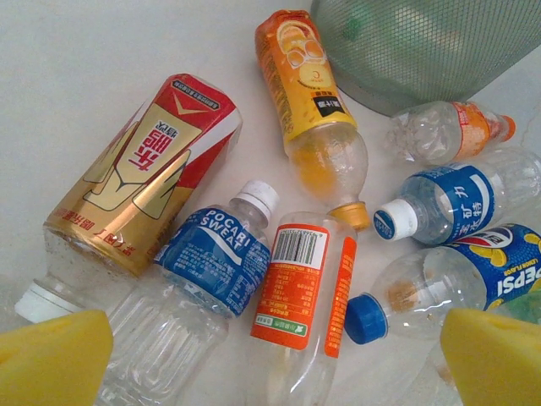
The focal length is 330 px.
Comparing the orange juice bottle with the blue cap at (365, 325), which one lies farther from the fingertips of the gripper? orange juice bottle
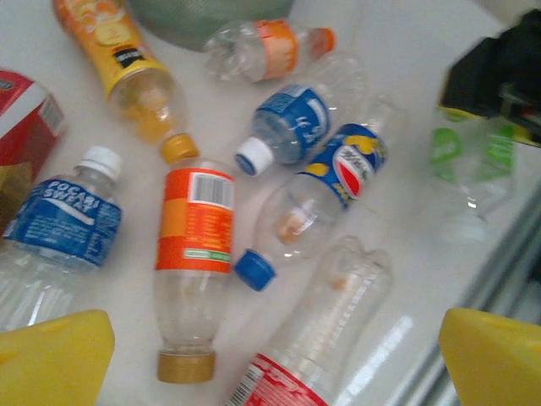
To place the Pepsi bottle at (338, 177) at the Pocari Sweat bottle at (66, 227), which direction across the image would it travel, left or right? left
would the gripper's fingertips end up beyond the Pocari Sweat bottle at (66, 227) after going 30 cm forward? Yes.
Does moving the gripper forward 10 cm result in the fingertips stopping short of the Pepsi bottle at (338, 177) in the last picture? Yes.
